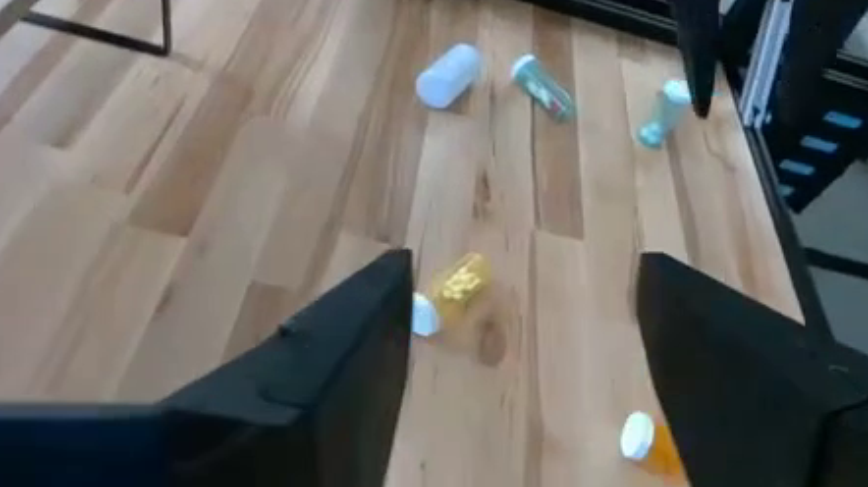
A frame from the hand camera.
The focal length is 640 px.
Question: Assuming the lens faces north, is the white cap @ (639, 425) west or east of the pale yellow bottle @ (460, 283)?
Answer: east

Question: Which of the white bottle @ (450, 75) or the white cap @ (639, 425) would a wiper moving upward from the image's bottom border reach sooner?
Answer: the white cap

